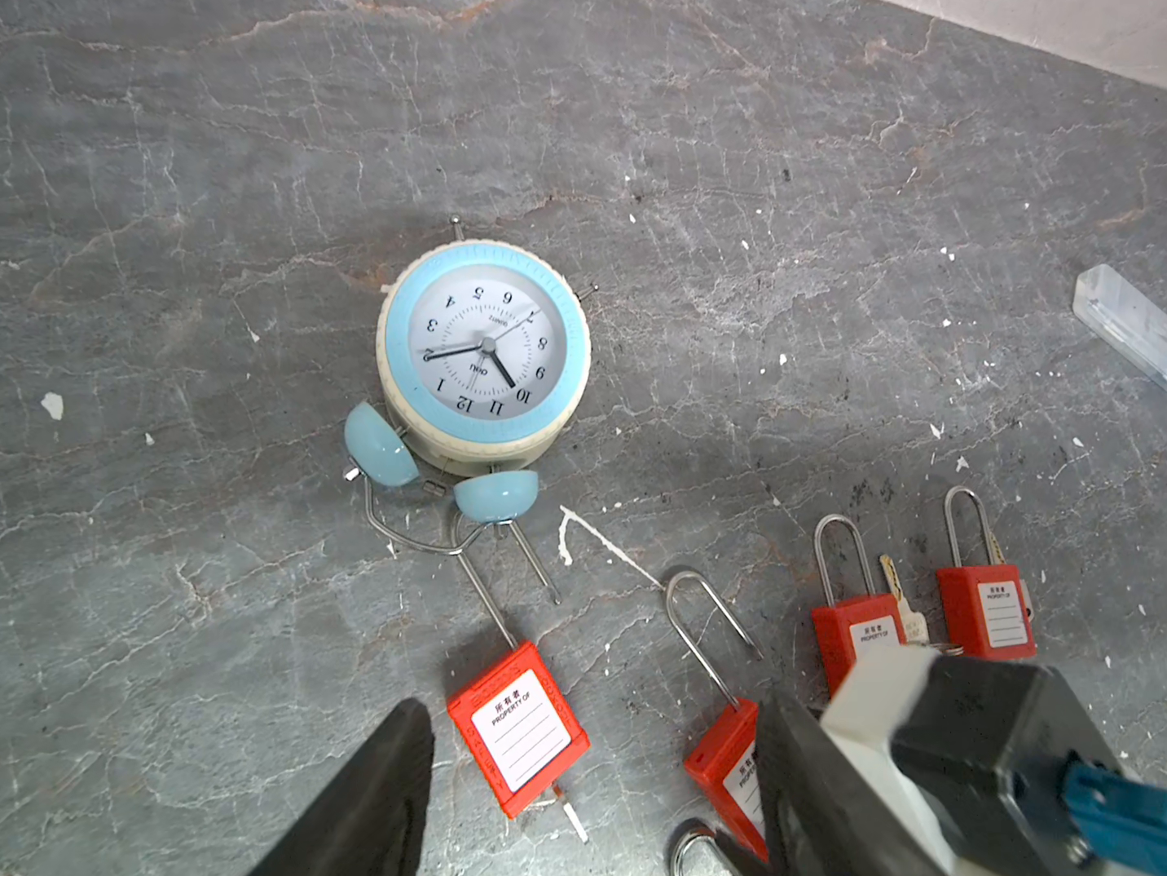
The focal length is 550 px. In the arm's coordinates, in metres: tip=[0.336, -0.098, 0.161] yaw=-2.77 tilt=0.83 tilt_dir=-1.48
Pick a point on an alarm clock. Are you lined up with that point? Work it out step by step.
Alarm clock: pixel (483, 356)
Where the gripper would land if it went straight down: (493, 673)
Offset right in the image ≈ -0.013 m
Offset up in the image ≈ 0.109 m
Image right, in the arm's axes = (cos(yaw), sin(yaw)) = (cos(-2.77), sin(-2.77)) = (-0.932, -0.363)
Image up, in the arm's axes = (-sin(yaw), cos(yaw)) = (0.363, -0.932)
Move = offset right * image right + offset up * image up = -0.013 * (-0.932, -0.363) + 0.109 * (0.363, -0.932) = (0.052, -0.097) m
Target = tip + move = (0.336, -0.098) + (0.052, -0.097) = (0.388, -0.195) m
Distance to move = sqrt(0.052^2 + (-0.097)^2) = 0.110 m
Lined up (within 0.02 m)? 0.110 >= 0.02, so no
